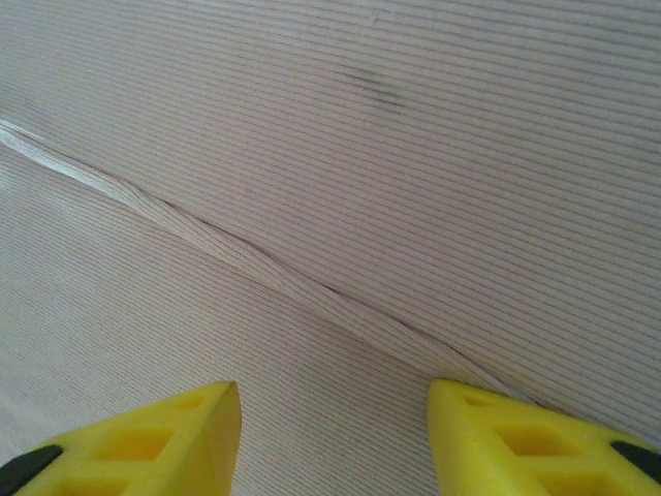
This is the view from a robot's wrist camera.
**how far away is the spot at pixel (581, 122) from the camera in this shot**
The picture puts the spot at pixel (581, 122) at a depth of 7.5cm.

**What is the Euclidean distance between the spot at pixel (32, 306) and the spot at pixel (449, 167)?**
As the crow flies, the spot at pixel (32, 306) to the spot at pixel (449, 167) is 16.8cm.

**What's the depth of the spot at pixel (32, 306) in this frame?**
The camera depth at the spot at pixel (32, 306) is 16.2cm.

**Please estimate how far the spot at pixel (304, 115) lies from the spot at pixel (327, 224).**
The direct distance between the spot at pixel (304, 115) and the spot at pixel (327, 224) works out to 2.7cm.

**The spot at pixel (58, 213) or the spot at pixel (449, 167), which one's closer?**
Between the spot at pixel (449, 167) and the spot at pixel (58, 213), the one closer to the camera is the spot at pixel (449, 167).

**Find the distance between the spot at pixel (249, 60) and the camera.**
Seen from the camera, the spot at pixel (249, 60) lies at a depth of 10.3cm.

**How far into the scene is the spot at pixel (327, 224), counting from the camera?**
The distance from the camera to the spot at pixel (327, 224) is 10.1cm.

**What is the depth value of the spot at pixel (304, 115)?**
The spot at pixel (304, 115) has a depth from the camera of 9.9cm.

